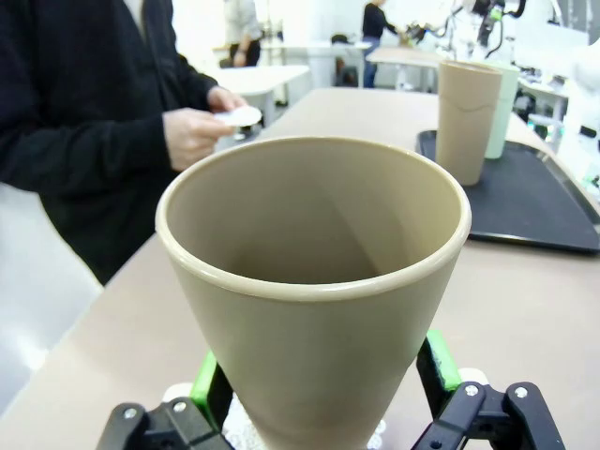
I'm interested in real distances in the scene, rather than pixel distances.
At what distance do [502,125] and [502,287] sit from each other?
33.0 cm

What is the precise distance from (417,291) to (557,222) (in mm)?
411

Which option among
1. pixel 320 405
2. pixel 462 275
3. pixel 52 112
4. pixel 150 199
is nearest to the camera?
pixel 320 405

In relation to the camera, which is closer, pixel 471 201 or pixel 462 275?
pixel 462 275

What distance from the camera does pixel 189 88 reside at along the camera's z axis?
57.6 centimetres

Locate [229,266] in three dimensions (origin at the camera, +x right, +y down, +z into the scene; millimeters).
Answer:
(-23, 12, 114)

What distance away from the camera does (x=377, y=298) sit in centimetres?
5.9

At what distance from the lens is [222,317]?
0.07m

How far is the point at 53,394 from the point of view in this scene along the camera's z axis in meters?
0.19

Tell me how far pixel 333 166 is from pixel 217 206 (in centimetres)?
4.0

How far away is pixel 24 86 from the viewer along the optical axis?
0.32 metres

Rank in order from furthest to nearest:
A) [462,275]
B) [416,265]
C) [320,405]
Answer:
[462,275] → [320,405] → [416,265]

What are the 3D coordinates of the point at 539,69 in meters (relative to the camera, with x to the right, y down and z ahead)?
(1.639, -1.094, 1.731)

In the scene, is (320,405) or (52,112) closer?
(320,405)

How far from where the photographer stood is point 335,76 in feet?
14.88

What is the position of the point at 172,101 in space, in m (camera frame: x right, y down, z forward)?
(-0.216, -0.221, 0.535)

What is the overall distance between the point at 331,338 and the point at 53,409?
0.24m

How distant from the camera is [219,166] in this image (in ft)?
0.33

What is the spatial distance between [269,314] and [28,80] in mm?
495

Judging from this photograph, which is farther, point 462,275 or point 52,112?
point 52,112

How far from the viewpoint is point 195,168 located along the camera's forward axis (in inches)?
3.69

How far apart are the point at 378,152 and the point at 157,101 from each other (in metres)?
0.49

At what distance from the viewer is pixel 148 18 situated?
0.45 meters
